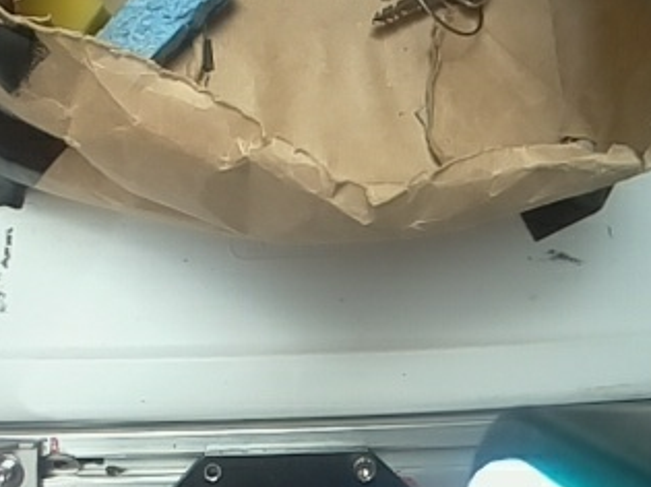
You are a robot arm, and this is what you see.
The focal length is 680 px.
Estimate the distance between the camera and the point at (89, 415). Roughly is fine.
28 cm
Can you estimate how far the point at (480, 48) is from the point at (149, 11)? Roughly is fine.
15 cm
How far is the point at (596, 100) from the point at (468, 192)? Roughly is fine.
15 cm
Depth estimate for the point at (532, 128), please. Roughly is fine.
31 cm
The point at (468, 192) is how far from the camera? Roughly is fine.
18 cm
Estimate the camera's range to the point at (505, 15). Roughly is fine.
31 cm
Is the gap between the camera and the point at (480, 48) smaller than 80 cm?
yep
